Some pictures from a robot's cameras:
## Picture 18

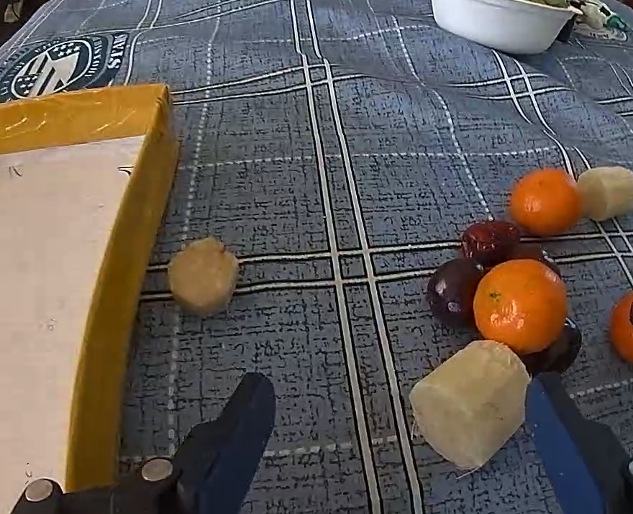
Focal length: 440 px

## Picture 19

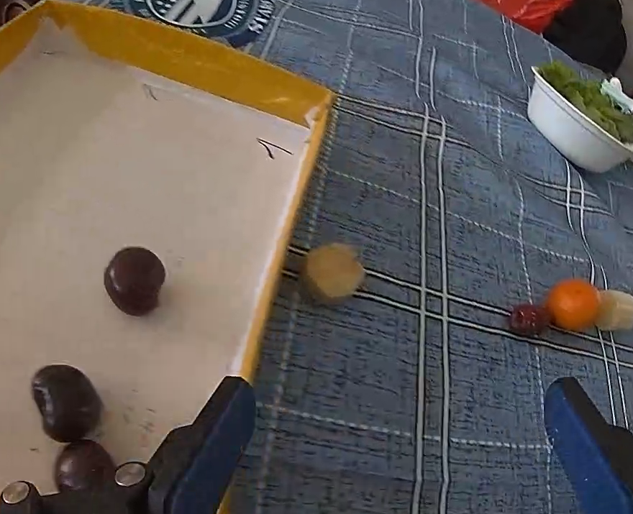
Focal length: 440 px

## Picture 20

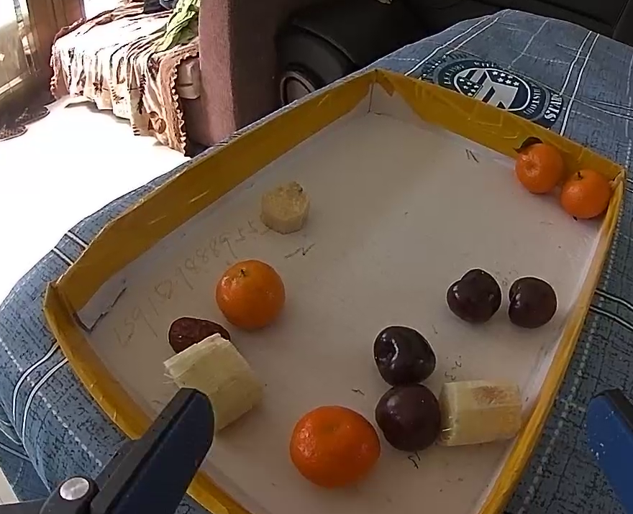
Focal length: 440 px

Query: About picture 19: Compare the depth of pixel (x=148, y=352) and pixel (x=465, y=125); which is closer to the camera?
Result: pixel (x=148, y=352)
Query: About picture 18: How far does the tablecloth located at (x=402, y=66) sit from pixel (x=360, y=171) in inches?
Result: 5.2 inches
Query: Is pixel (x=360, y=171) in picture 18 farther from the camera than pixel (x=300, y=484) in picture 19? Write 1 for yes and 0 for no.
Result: 1
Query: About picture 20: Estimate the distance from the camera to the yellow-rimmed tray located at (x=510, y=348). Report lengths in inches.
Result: 8.5 inches
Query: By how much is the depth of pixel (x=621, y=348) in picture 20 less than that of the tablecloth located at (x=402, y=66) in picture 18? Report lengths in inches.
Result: 4.2 inches
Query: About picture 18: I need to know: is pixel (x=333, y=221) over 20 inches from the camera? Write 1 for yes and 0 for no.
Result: 0
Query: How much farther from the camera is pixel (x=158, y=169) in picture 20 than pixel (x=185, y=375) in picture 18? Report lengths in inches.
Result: 59.7 inches
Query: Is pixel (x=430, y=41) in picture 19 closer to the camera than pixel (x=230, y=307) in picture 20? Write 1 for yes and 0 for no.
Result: 0
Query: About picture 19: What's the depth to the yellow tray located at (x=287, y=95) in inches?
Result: 10.6 inches
